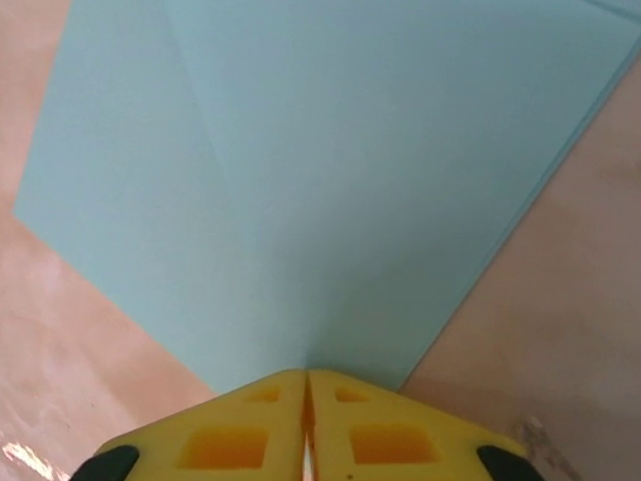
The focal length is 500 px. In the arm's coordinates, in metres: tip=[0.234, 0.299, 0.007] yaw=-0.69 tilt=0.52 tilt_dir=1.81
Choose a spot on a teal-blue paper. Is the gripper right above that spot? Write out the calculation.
Teal-blue paper: at (312, 104)
Spot straight below the gripper: (315, 389)
Error right in the image ≈ 0.000 m
Error up in the image ≈ 0.053 m
Image right, in the arm's axes = (cos(yaw), sin(yaw)) = (cos(-0.69), sin(-0.69)) = (0.771, -0.637)
Image up, in the arm's axes = (-sin(yaw), cos(yaw)) = (0.637, 0.771)
Move = error right × image right + error up × image up = 0.000 × (0.771, -0.637) + 0.053 × (0.637, 0.771) = (0.034, 0.041) m
Target = tip + move = (0.234, 0.299) + (0.034, 0.041) = (0.268, 0.340) m
Length of the move = √(0.034² + 0.041²) = 0.053 m
Lined up (within 0.02 m)? 0.053 ≥ 0.02, so no
